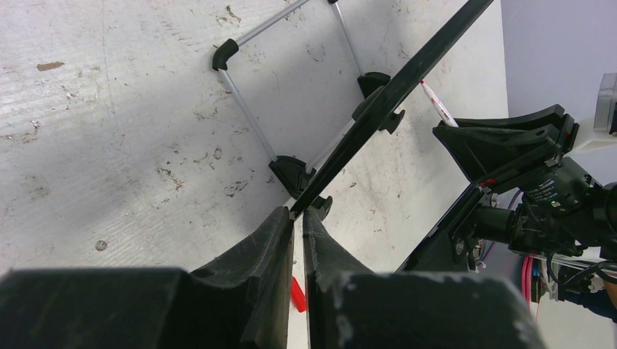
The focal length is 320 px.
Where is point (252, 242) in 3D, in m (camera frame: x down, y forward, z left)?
(0.020, 0.098, 0.017)

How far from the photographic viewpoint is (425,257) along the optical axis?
1.611 feet

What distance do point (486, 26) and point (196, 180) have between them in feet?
1.928

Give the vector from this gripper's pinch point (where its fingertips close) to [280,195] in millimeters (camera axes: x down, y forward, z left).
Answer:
(-1, 142, 19)

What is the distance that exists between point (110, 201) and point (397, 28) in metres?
0.361

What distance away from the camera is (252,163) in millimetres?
269

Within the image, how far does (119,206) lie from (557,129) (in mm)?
402

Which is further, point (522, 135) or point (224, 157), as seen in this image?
point (522, 135)

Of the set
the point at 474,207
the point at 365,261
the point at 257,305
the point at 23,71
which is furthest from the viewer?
the point at 474,207

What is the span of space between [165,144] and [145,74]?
4.7 cm

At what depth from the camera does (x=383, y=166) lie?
39.4cm

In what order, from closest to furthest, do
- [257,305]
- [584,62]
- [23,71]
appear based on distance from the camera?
1. [257,305]
2. [23,71]
3. [584,62]

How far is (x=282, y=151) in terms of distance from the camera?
0.288 meters

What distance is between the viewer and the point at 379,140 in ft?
1.254

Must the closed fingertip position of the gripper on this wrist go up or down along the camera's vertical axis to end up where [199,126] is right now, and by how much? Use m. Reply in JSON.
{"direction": "up", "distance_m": 0.056}

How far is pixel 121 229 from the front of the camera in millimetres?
207

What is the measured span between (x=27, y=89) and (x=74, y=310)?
0.199m

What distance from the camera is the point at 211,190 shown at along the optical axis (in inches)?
9.69

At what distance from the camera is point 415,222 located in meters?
0.460

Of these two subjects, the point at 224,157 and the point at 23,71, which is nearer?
the point at 23,71

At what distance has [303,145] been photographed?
304 millimetres

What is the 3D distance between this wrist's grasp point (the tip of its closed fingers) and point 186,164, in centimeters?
12.0

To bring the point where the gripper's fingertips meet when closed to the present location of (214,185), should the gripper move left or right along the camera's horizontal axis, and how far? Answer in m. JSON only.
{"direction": "left", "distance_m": 0.068}

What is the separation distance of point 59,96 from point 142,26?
6.7cm

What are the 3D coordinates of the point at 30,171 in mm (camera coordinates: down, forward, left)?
(-4, 174, 154)

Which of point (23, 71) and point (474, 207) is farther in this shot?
point (474, 207)

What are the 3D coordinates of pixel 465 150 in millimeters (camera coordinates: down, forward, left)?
(-33, 370, -187)
